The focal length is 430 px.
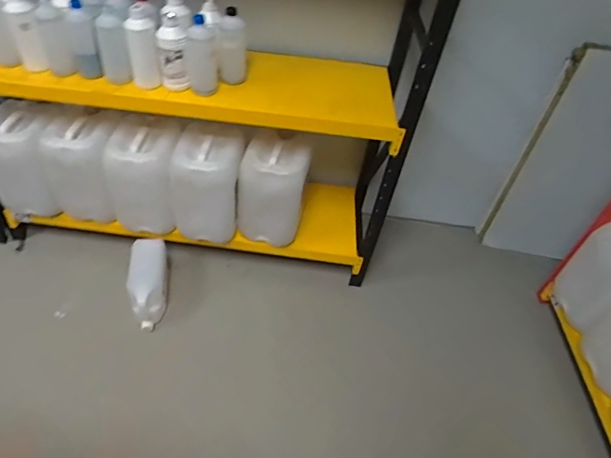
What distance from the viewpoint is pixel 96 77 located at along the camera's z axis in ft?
4.159

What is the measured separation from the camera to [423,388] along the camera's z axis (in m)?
1.643

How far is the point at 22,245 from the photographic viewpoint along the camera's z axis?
180.6 cm

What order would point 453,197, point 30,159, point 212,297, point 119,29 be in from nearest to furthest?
1. point 119,29
2. point 30,159
3. point 212,297
4. point 453,197

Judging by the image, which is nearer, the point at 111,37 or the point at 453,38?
the point at 111,37

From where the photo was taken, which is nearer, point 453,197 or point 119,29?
point 119,29

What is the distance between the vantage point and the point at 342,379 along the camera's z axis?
1.698 m

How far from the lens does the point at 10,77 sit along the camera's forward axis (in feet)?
4.133

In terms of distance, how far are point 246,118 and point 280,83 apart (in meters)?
0.203

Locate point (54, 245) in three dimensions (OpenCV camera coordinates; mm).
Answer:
(-1111, 72, 1854)

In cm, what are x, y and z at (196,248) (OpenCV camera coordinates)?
(-44.9, 7.6, 175.5)

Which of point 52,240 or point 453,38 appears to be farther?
point 52,240

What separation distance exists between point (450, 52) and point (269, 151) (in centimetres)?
74.4

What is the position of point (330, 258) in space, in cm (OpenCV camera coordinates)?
(9.5, 11.2, 177.2)

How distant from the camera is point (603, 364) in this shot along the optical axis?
1669 millimetres

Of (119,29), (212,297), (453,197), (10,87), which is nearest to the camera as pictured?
(119,29)

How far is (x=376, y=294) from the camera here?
185.0 cm

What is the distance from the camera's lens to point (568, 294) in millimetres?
1713

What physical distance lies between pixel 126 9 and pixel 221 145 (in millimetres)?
521

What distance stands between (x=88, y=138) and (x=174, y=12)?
1.855 ft

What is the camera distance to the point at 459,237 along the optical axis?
213.7cm

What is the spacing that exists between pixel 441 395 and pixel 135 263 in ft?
3.862

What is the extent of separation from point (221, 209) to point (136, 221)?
0.342 m
